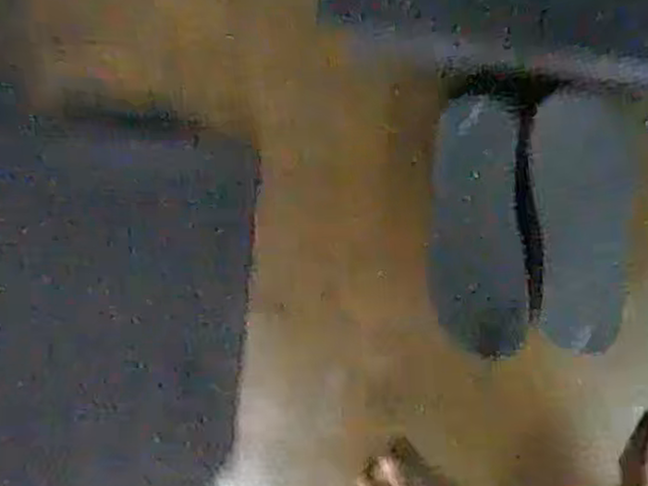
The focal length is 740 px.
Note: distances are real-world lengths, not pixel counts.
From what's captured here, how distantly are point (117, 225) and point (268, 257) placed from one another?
0.195m

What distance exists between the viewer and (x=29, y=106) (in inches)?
31.91

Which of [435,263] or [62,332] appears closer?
[62,332]

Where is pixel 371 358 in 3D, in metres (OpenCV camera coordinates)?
(0.061, 0.151, 0.959)

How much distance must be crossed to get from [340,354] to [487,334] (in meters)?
0.195

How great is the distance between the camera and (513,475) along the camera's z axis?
93.3 cm

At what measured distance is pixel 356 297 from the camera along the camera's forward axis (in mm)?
953

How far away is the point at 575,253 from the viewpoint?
2.927 feet

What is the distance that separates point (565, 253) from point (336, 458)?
40.0 centimetres

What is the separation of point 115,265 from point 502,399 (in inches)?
19.99

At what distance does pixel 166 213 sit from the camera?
0.954 m

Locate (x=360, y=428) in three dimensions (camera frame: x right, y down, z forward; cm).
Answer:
(4.7, 24.3, 96.6)

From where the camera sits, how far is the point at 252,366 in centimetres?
100.6

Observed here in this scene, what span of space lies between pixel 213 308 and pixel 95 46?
35.2cm

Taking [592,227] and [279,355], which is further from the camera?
[279,355]

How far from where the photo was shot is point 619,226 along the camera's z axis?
0.889 meters

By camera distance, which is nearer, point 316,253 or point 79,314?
point 79,314

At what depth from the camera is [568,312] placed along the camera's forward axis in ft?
2.962

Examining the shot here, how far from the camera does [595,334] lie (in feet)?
2.981

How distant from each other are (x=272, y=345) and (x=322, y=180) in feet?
0.760

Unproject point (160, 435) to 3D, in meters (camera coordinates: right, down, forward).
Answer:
(-0.208, 0.245, 0.948)
